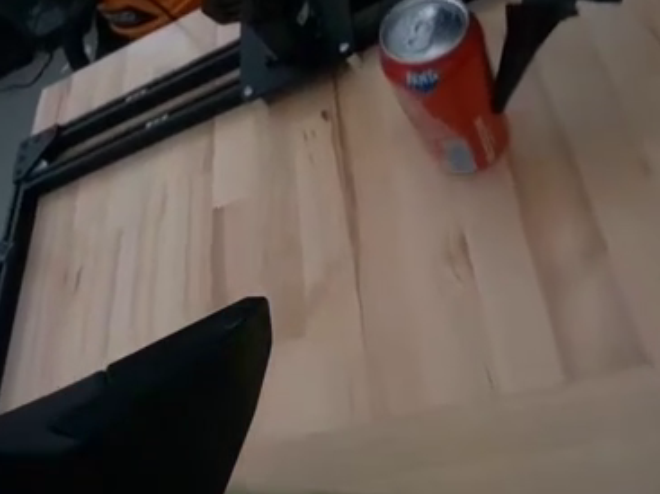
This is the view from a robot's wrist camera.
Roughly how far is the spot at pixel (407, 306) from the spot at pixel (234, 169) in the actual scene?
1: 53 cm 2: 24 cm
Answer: 2
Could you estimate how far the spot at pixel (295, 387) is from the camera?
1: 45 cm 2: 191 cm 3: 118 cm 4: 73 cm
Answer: 1
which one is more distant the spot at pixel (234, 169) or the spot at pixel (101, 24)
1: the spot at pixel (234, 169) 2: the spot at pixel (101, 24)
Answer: 2
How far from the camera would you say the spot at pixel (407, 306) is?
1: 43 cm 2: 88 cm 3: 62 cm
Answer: 1
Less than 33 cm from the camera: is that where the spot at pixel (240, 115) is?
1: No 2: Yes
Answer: 1
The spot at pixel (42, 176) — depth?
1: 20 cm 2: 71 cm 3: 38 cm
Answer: 2
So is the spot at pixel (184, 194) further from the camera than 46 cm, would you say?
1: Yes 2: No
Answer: 1
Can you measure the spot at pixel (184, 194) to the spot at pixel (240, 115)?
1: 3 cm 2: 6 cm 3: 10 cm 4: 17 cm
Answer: 3
